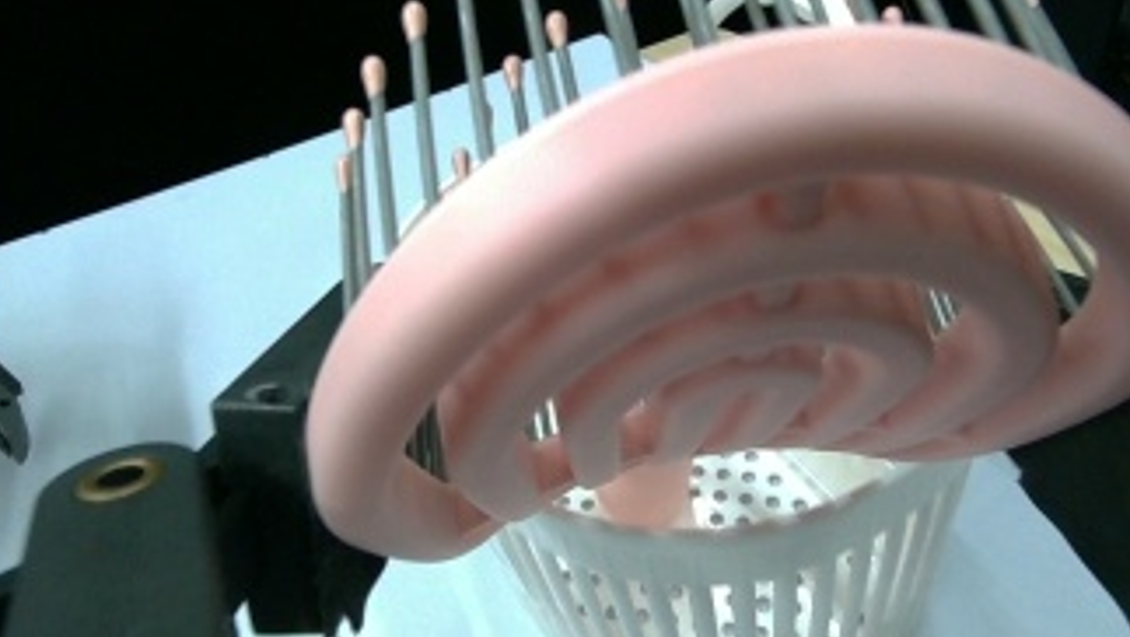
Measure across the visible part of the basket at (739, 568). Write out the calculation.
True size ≈ 9.7 cm
Opposite edges: (509, 558), (935, 558)
Size in the image = 935 - 509 = 426 px
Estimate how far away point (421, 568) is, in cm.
24.0
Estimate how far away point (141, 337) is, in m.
0.350
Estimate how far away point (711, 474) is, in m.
0.254
